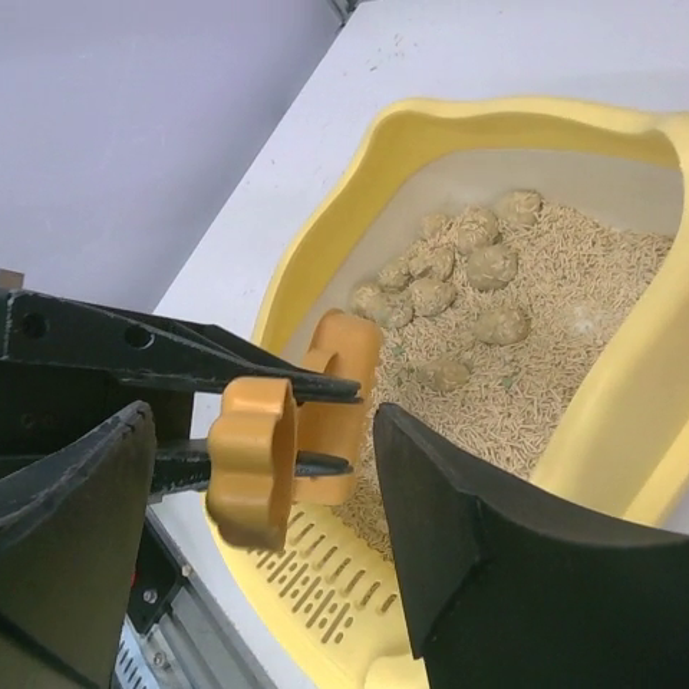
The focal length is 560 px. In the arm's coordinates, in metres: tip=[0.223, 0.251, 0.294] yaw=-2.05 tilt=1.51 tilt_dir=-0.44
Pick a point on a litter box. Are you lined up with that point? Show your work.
Litter box: pixel (636, 434)
Where the gripper would land if lowered straight down: (265, 414)
Offset right in the picture ≈ 0.071 m
Offset up in the picture ≈ 0.036 m, after correcting for the viewing angle (in raw pixels, the point is below the landing spot)
Picture right, in the arm's axes = (cos(yaw), sin(yaw)) = (cos(-2.05), sin(-2.05)) = (-0.461, -0.887)
Picture up, in the arm's axes = (-sin(yaw), cos(yaw)) = (0.887, -0.461)
Move = offset right * picture right + offset up * picture up = 0.071 * (-0.461, -0.887) + 0.036 * (0.887, -0.461) = (-0.001, -0.080) m
Target = tip + move = (0.223, 0.251) + (-0.001, -0.080) = (0.222, 0.171) m
Length of the move = sqrt((-0.001)^2 + (-0.080)^2) = 0.080 m
Lined up (within 0.02 m)? 0.080 >= 0.02, so no
